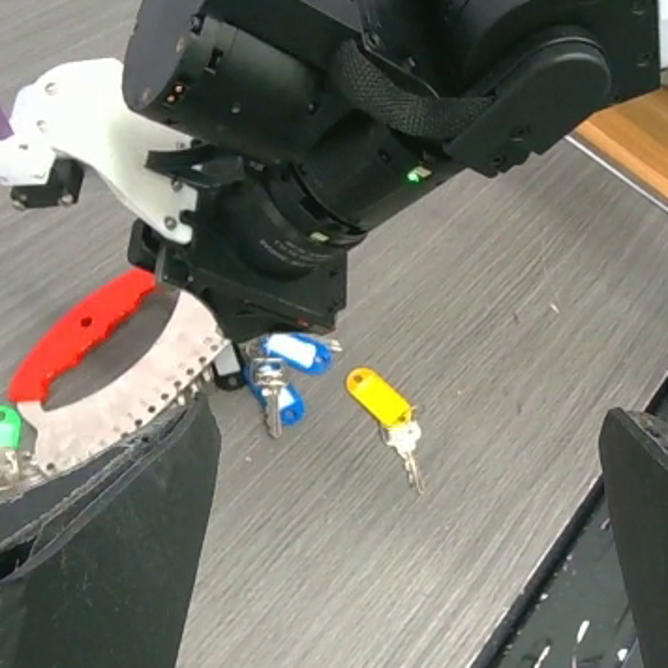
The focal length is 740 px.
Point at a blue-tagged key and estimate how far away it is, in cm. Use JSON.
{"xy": [301, 349], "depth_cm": 44.8}
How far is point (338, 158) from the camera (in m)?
0.266
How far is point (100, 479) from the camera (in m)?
0.101
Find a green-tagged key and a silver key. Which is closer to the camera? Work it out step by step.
Green-tagged key: at (0, 425), depth ≈ 40.0 cm
Silver key: at (267, 368), depth ≈ 45.3 cm
Depths: 40.0 < 45.3
Closer to the camera: green-tagged key
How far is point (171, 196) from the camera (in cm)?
30.1
